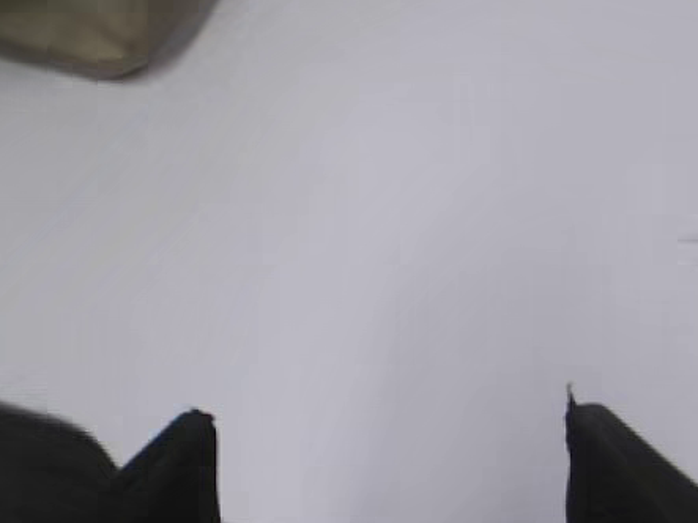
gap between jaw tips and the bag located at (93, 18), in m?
0.354 meters
